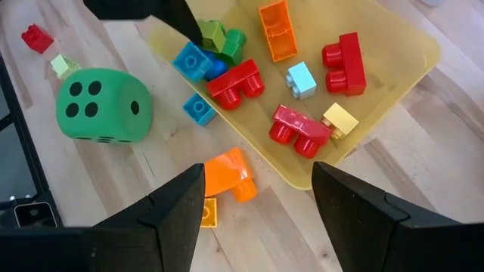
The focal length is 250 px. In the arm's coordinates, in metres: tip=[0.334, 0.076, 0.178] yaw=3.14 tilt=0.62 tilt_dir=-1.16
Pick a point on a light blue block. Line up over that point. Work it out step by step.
Light blue block: pixel (299, 80)
Going straight down, the gripper lands at: (294, 182)
Gap right in the image ≈ 0.012 m
Gap up in the image ≈ 0.110 m
Image right, in the arm's axes = (cos(yaw), sin(yaw)) = (cos(3.14), sin(3.14)) = (-1.000, 0.002)
Image up, in the arm's axes = (-sin(yaw), cos(yaw)) = (-0.002, -1.000)
Move = gap right × image right + gap up × image up = 0.012 × (-1.000, 0.002) + 0.110 × (-0.002, -1.000) = (-0.012, -0.110) m
Goal = tip + move = (0.334, 0.076) + (-0.012, -0.110) = (0.322, -0.034) m
Length of the move = √((-0.012)² + (-0.110)²) = 0.111 m
Already lined up (within 0.02 m)? 0.111 ≥ 0.02, so no
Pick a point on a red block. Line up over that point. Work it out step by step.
Red block: pixel (342, 53)
Going straight down, the gripper lands at: (294, 182)
Gap right in the image ≈ 0.059 m
Gap up in the image ≈ 0.137 m
Image right, in the arm's axes = (cos(yaw), sin(yaw)) = (cos(3.14), sin(3.14)) = (-1.000, 0.002)
Image up, in the arm's axes = (-sin(yaw), cos(yaw)) = (-0.002, -1.000)
Move = gap right × image right + gap up × image up = 0.059 × (-1.000, 0.002) + 0.137 × (-0.002, -1.000) = (-0.059, -0.137) m
Goal = tip + move = (0.334, 0.076) + (-0.059, -0.137) = (0.275, -0.061) m
Length of the move = √((-0.059)² + (-0.137)²) = 0.149 m
Already lined up (within 0.02 m)? 0.149 ≥ 0.02, so no
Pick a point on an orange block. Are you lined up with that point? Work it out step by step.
Orange block: pixel (274, 13)
Going straight down, the gripper lands at: (294, 182)
Gap right in the image ≈ -0.010 m
Gap up in the image ≈ 0.185 m
Image right, in the arm's axes = (cos(yaw), sin(yaw)) = (cos(3.14), sin(3.14)) = (-1.000, 0.002)
Image up, in the arm's axes = (-sin(yaw), cos(yaw)) = (-0.002, -1.000)
Move = gap right × image right + gap up × image up = -0.010 × (-1.000, 0.002) + 0.185 × (-0.002, -1.000) = (0.010, -0.185) m
Goal = tip + move = (0.334, 0.076) + (0.010, -0.185) = (0.344, -0.109) m
Length of the move = √(0.010² + (-0.185)²) = 0.185 m
Lined up (within 0.02 m)? 0.185 ≥ 0.02, so no
